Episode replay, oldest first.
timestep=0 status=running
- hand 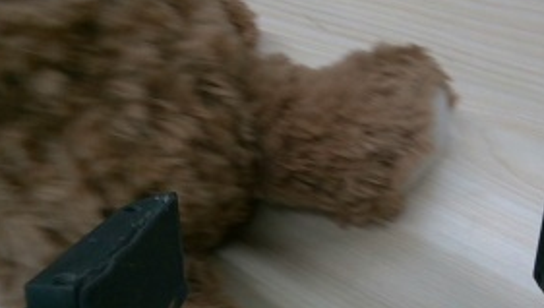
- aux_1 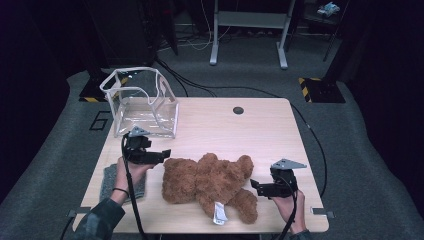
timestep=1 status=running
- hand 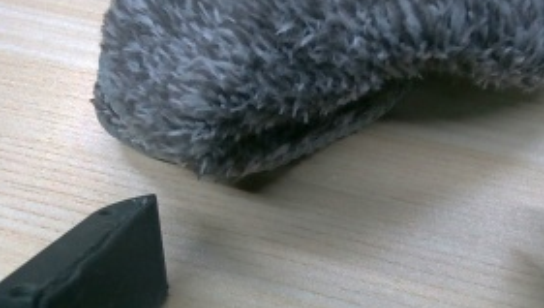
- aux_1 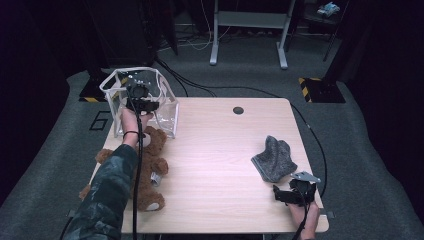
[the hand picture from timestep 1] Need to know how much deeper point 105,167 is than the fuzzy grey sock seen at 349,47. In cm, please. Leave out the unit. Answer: 4.1
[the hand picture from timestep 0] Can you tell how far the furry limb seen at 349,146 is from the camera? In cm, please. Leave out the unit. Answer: 16.0
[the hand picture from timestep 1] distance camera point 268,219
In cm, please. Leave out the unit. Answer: 10.6
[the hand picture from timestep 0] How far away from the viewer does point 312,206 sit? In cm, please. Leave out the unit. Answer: 18.3
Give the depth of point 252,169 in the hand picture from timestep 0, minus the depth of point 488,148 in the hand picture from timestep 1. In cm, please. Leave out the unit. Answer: 6.8
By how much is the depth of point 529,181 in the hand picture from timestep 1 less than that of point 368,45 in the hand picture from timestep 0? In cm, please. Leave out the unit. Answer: 15.4
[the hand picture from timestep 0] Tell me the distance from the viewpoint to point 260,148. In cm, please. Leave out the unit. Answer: 17.7
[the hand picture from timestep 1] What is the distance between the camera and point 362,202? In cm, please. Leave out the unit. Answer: 10.6
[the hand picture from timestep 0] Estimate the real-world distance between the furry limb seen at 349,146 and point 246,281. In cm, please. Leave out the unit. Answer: 7.8
